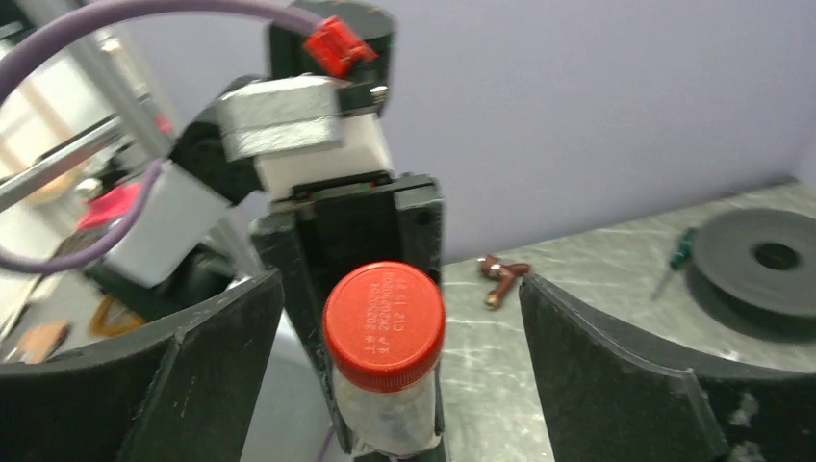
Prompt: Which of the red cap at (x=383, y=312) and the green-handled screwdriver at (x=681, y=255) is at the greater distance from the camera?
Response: the green-handled screwdriver

